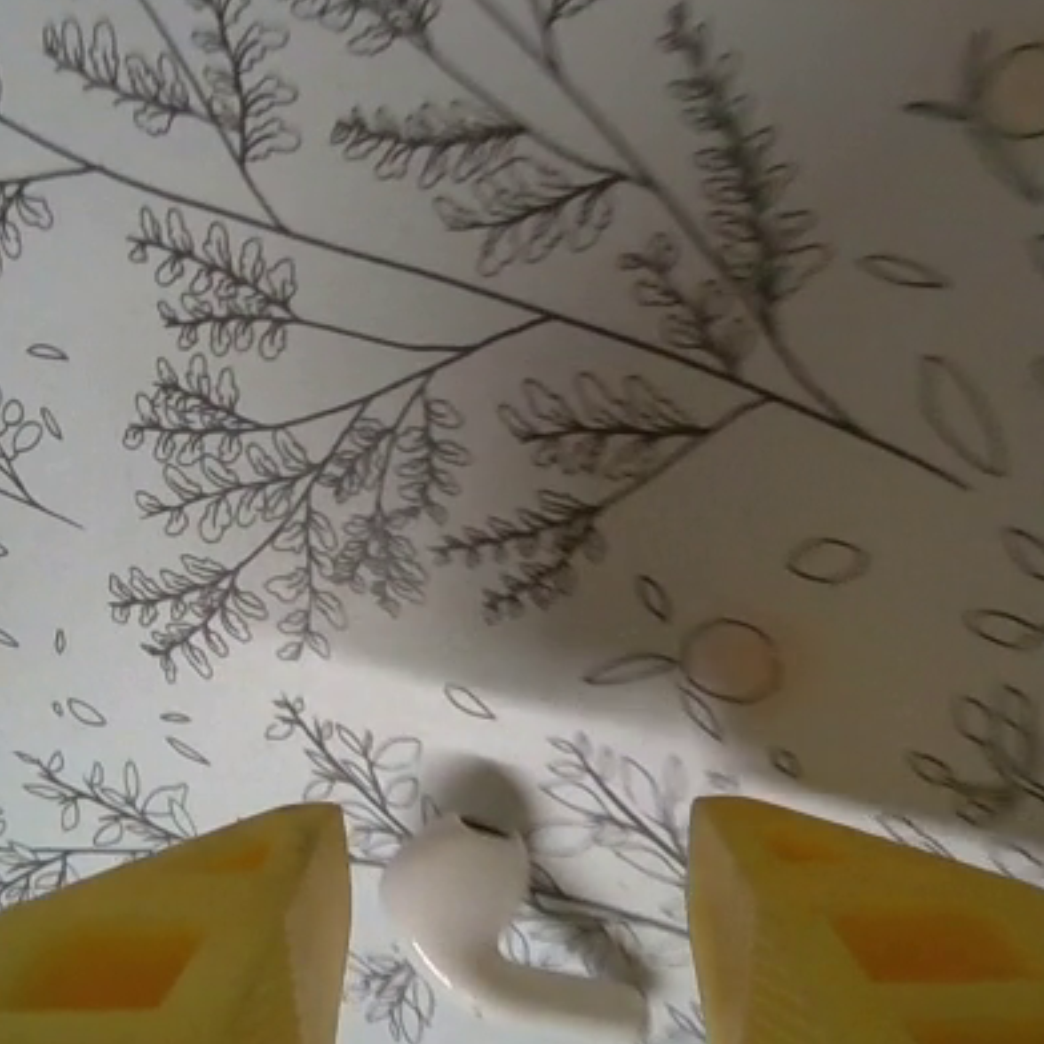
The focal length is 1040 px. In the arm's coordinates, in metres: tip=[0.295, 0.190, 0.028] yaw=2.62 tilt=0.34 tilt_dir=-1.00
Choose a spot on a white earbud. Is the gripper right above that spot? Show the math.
White earbud: pixel (454, 885)
Going straight down, the gripper lands at: (562, 753)
Offset right in the image ≈ -0.010 m
Offset up in the image ≈ -0.013 m
Image right, in the arm's axes = (cos(yaw), sin(yaw)) = (cos(2.62), sin(2.62)) = (-0.867, 0.498)
Image up, in the arm's axes = (-sin(yaw), cos(yaw)) = (-0.498, -0.867)
Move = offset right × image right + offset up × image up = -0.010 × (-0.867, 0.498) + (-0.013) × (-0.498, -0.867) = (0.015, 0.006) m
Target = tip + move = (0.295, 0.190) + (0.015, 0.006) = (0.310, 0.196) m
Length of the move = √(0.015² + 0.006²) = 0.016 m
Lined up (within 0.02 m)? 0.016 < 0.02, so yes
